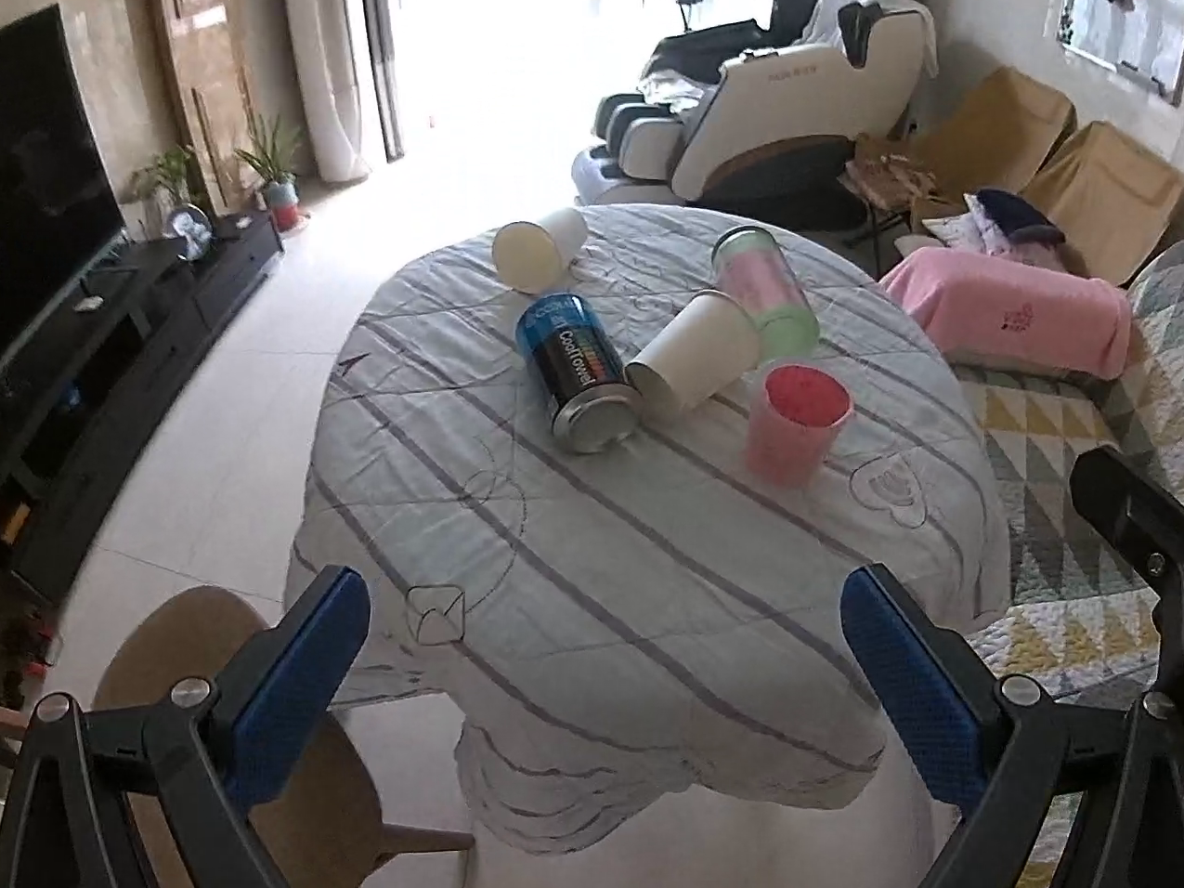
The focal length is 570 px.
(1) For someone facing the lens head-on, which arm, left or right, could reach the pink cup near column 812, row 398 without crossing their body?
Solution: left
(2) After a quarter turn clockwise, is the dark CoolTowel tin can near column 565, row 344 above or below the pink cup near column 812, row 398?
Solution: above
